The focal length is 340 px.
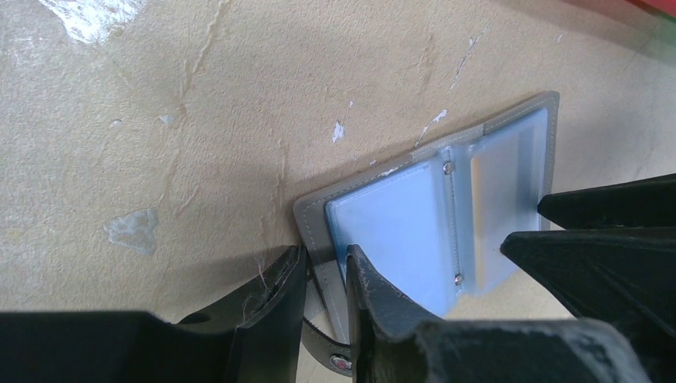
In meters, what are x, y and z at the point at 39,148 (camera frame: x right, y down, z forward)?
(-0.092, -0.014, 0.103)

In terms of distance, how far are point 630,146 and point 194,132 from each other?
29.0 centimetres

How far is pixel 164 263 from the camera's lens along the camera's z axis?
0.128 m

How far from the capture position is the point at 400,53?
14.5 centimetres

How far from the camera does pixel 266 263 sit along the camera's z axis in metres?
0.147

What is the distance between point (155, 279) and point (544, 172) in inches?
8.31

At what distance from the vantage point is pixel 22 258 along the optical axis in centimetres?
10.9

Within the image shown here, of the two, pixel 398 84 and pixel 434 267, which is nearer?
pixel 398 84

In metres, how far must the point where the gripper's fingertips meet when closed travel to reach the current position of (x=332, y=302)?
0.030

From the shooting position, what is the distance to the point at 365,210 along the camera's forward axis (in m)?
0.153

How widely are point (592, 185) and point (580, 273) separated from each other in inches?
4.88

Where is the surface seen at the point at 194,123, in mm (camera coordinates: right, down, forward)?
(-52, -25, 119)

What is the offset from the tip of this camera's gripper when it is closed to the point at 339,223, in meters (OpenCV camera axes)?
(0.006, -0.013, 0.000)

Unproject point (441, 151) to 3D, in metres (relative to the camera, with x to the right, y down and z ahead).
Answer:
(0.047, -0.021, 0.165)

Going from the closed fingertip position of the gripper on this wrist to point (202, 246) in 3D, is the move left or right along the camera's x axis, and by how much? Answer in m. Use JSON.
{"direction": "left", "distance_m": 0.047}

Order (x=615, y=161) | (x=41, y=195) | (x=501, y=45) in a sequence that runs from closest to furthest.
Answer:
(x=41, y=195) < (x=501, y=45) < (x=615, y=161)

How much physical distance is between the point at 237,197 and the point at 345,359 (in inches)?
3.91

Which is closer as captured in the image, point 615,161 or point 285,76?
point 285,76

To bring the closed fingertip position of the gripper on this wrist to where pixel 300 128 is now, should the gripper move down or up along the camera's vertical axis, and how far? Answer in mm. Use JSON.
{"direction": "up", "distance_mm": 51}

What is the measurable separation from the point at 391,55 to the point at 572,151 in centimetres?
15.0

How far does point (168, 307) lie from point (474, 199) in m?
0.150

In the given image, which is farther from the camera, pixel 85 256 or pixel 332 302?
pixel 332 302

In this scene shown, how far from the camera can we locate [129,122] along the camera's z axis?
11.0 centimetres

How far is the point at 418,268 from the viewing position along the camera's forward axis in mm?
179

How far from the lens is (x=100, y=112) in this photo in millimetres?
106

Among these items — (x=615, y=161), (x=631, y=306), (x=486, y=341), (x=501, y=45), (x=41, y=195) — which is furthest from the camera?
(x=615, y=161)

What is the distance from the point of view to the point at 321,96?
0.446ft
